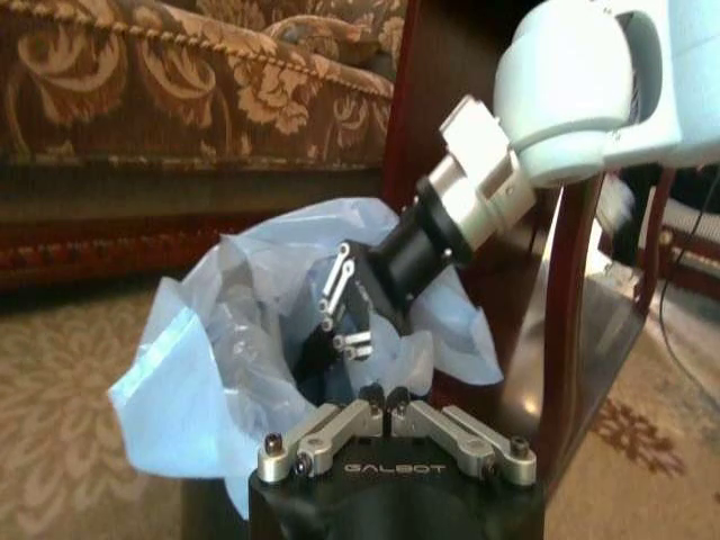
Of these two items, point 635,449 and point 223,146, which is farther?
point 635,449

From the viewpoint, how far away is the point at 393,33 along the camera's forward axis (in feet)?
4.147

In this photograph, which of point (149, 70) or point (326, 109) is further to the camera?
point (326, 109)

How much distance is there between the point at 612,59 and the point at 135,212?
0.807 metres

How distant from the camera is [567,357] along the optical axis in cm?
54.8

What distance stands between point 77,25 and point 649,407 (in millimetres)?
1409

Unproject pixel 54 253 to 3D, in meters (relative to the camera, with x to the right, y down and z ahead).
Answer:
(-0.558, -0.028, 0.651)

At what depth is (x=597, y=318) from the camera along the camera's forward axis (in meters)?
1.228

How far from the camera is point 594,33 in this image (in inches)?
10.52

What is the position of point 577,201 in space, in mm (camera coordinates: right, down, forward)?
(296, -76, 508)

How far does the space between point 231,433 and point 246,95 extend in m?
0.704

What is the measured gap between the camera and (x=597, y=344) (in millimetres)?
1068

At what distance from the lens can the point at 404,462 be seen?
13.3cm

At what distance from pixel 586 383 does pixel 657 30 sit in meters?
0.743

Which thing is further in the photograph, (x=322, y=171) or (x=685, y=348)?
(x=685, y=348)

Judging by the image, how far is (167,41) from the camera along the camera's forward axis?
653 millimetres

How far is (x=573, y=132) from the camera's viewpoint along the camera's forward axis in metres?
0.273
